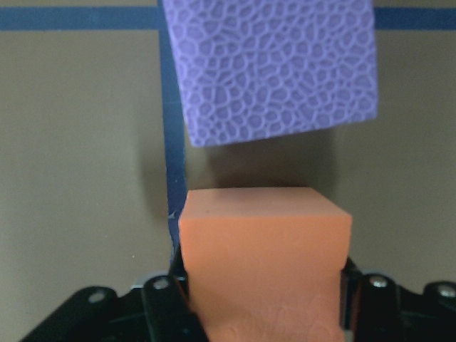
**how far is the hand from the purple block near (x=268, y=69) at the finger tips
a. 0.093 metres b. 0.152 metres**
a

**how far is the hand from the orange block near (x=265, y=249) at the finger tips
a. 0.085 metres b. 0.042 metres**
b

